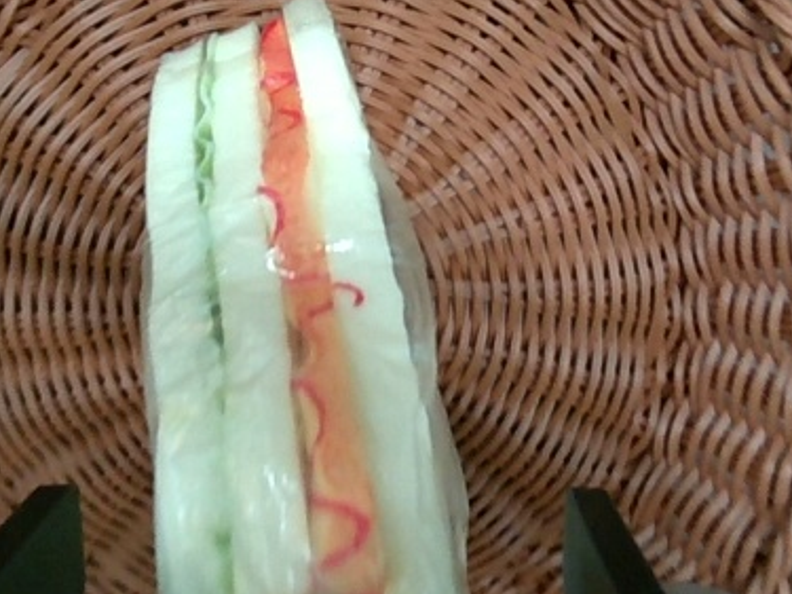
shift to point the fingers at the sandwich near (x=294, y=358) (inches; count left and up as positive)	(0.2, 1.4)
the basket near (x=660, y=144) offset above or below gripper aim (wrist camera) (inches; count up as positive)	2.6
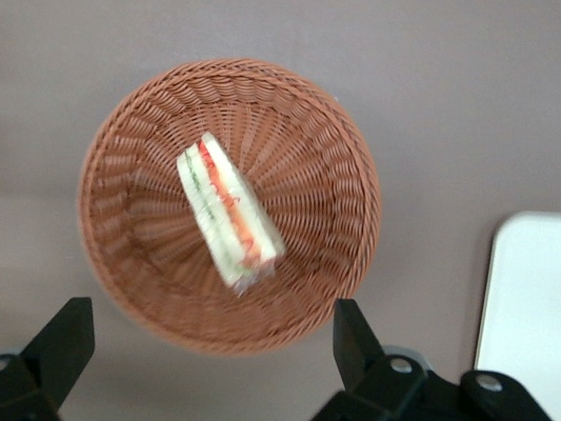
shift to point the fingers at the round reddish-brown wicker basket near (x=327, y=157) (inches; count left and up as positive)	(-3.8, 1.0)
